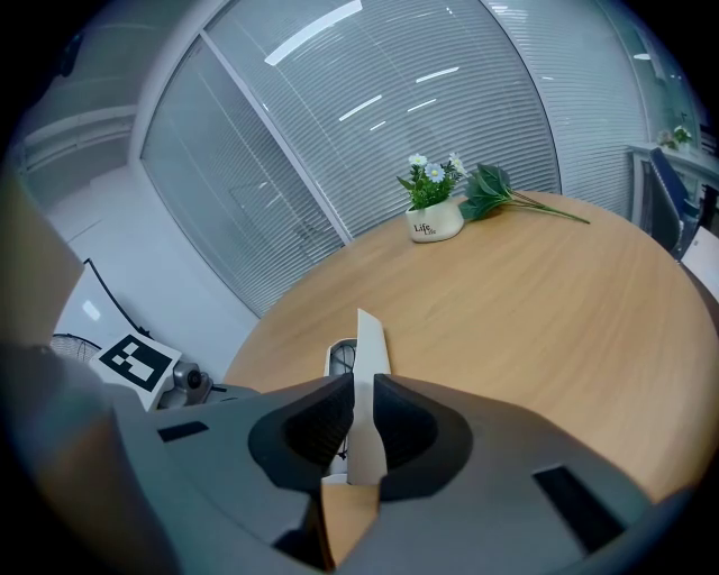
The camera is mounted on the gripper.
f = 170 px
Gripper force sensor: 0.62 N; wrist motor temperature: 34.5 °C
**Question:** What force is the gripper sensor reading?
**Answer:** The gripper force sensor reads 0.62 N.

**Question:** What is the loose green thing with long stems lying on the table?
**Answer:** A bunch of artificial-looking leaves

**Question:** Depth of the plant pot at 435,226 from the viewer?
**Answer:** 343 millimetres

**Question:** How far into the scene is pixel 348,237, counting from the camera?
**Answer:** 846 millimetres

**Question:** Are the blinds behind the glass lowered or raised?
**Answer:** The blinds are lowered.

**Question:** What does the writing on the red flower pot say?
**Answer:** The pot is white; it says "Life".

